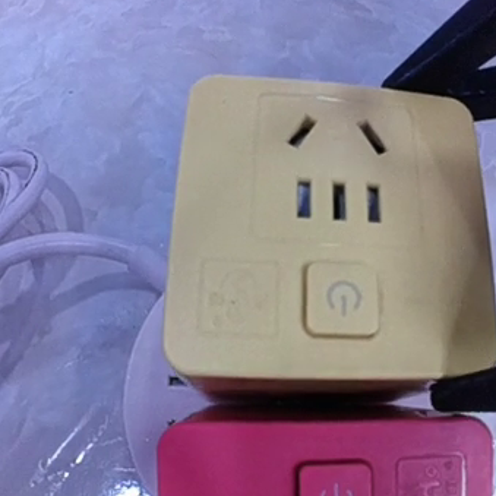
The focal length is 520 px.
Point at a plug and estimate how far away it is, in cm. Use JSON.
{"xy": [331, 253], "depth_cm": 8.8}
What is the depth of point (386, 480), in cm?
8.2
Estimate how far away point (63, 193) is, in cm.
19.4
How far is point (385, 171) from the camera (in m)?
0.09
